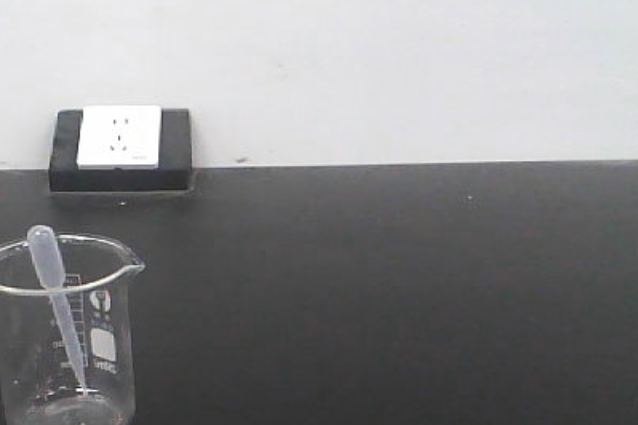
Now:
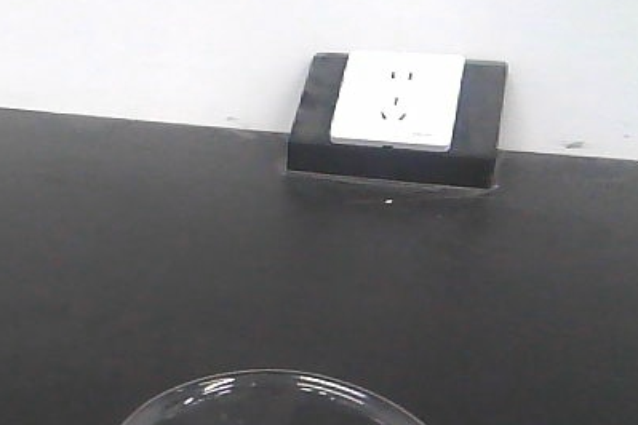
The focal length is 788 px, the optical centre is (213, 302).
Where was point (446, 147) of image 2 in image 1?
[156, 165]
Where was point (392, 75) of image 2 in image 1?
[114, 121]
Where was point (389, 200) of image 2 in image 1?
[123, 203]
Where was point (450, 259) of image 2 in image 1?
[163, 230]
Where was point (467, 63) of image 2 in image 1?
[163, 110]
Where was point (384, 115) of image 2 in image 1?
[112, 148]
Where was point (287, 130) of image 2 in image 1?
[46, 166]
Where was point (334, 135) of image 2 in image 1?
[80, 163]
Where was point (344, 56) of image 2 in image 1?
[79, 111]
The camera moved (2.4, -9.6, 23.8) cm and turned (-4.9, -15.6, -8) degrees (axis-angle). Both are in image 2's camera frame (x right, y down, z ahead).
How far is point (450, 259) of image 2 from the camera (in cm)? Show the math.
Match in image 1: (163, 230)
Lens distortion: small
With the camera's turn undone = (163, 230) rotated by (4.9, 15.6, 8) degrees = (396, 168)
Parallax in y = 168 - 259 = -91 px
Pixels from centre = 168 - 302 = -134 px
Depth = (focal length · move down - pixels from centre · move ahead) / parallax = (788 · (-9.6) - (-134) · 23.8) / (-91) = (-7564.8 - (-3189.2)) / (-91) = -4375.6 / (-91) = 48.1 cm
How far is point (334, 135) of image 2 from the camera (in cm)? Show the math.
Match in image 1: (80, 163)
Lens distortion: small
With the camera's turn undone = (80, 163) rotated by (4.9, 15.6, 8) degrees = (321, 91)
Parallax in y = 91 - 135 = -44 px
Pixels from centre = 91 - 302 = -211 px
Depth = (focal length · move down - pixels from centre · move ahead) / parallax = (788 · (-9.6) - (-211) · 23.8) / (-44) = (-7564.8 - (-5021.8)) / (-44) = -2543 / (-44) = 57.8 cm
